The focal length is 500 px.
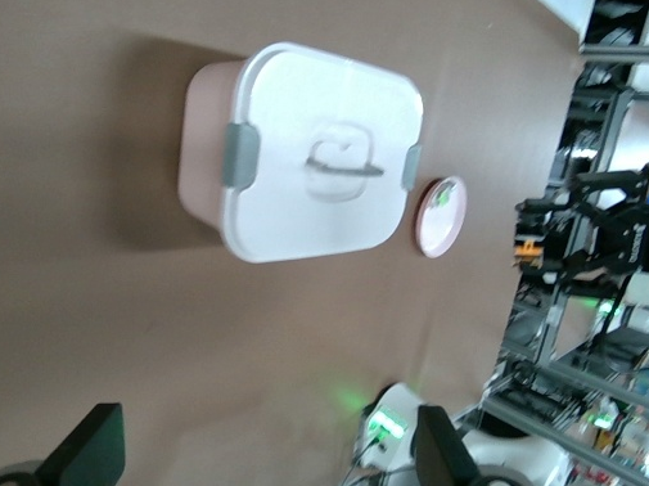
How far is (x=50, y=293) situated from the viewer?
21.59 inches

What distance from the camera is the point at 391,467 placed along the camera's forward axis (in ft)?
3.783

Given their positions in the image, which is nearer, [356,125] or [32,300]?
[32,300]

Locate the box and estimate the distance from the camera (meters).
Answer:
(297, 111), 0.541 meters

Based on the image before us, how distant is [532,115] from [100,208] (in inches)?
47.40

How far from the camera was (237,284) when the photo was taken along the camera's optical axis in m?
0.753

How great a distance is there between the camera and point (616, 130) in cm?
208.9

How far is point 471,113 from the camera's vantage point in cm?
113.1

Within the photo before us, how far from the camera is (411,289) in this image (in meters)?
1.156

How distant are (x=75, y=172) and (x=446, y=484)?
20.81 inches

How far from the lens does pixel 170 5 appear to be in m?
0.557

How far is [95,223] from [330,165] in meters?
0.285

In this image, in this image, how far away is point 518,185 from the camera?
4.745 ft

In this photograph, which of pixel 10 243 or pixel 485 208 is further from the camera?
pixel 485 208

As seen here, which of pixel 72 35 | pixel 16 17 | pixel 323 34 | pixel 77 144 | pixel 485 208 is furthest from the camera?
pixel 485 208

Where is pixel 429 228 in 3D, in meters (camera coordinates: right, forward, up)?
(0.232, 1.117, 0.033)

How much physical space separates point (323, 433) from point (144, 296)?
0.575m

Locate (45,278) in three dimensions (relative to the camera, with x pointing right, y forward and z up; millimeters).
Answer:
(-312, 540, -39)
